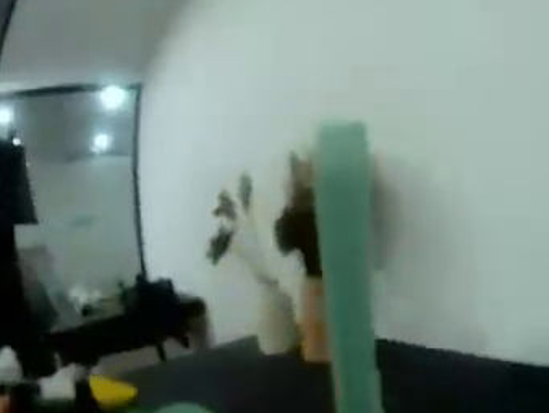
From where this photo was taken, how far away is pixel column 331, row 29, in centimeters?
That's 67.1 centimeters.
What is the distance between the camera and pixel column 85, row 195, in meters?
2.169 meters or so.
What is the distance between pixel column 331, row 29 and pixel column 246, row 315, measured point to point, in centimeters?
Approximately 82.7 centimeters.
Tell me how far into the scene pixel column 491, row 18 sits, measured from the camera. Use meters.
Looks like 0.378 meters.
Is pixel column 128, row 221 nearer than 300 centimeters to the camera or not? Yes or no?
yes
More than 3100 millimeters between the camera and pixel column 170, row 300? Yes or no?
no
